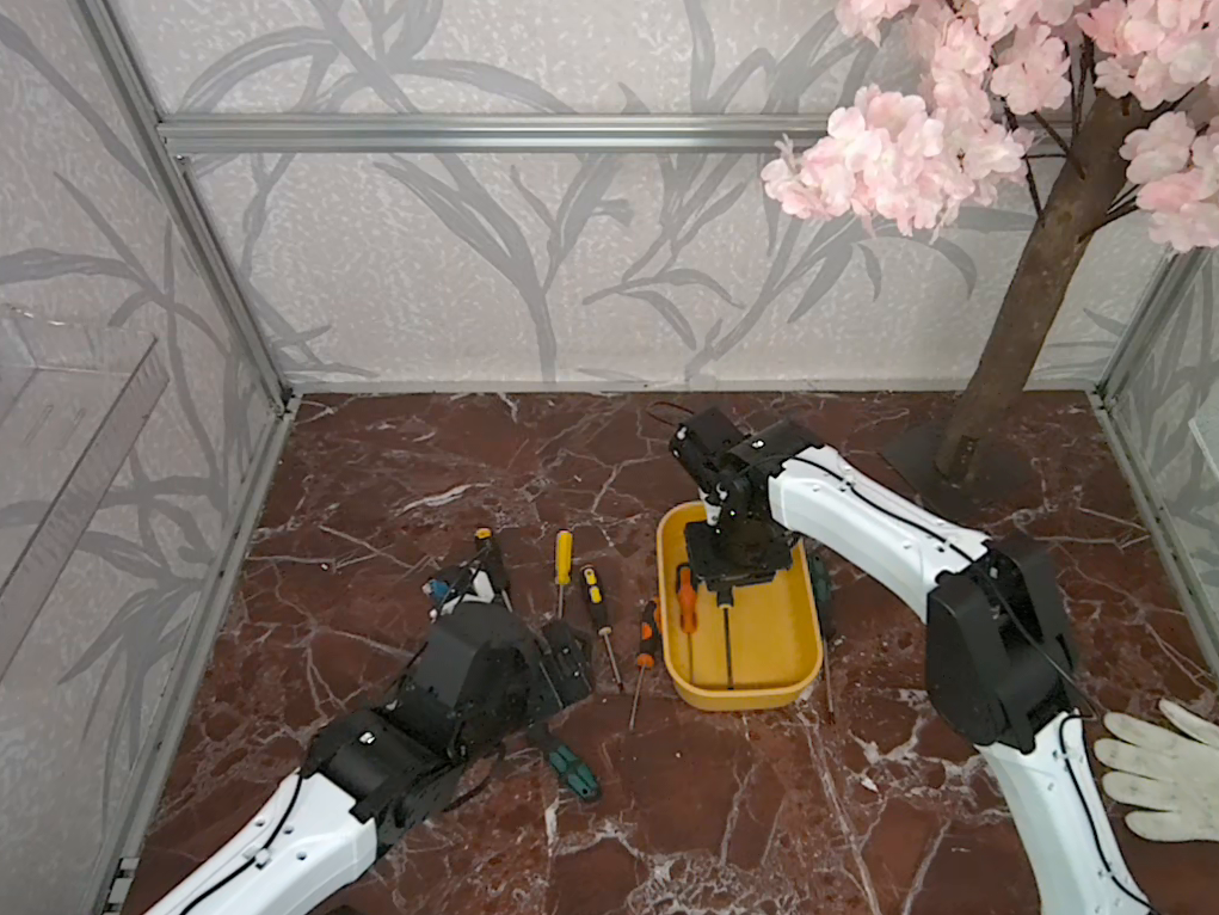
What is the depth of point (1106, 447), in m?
1.174
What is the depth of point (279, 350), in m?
1.211
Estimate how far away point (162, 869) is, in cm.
83.2
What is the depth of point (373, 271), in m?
1.124
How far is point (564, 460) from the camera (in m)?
1.154
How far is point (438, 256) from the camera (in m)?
1.108
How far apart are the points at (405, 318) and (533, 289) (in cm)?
18.2
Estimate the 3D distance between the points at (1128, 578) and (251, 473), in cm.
112.7
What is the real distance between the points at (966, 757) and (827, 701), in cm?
14.8
